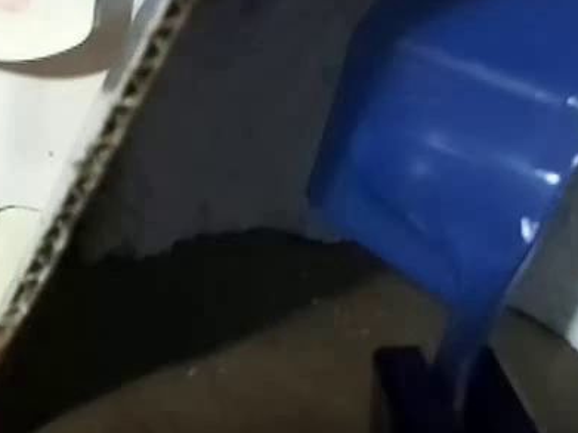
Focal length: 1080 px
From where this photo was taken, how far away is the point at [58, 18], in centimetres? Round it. 39 cm
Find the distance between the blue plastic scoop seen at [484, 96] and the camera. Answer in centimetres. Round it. 16 cm
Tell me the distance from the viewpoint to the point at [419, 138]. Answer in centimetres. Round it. 17 cm
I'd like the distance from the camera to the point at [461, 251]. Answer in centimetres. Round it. 16 cm
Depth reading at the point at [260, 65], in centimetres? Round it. 27 cm
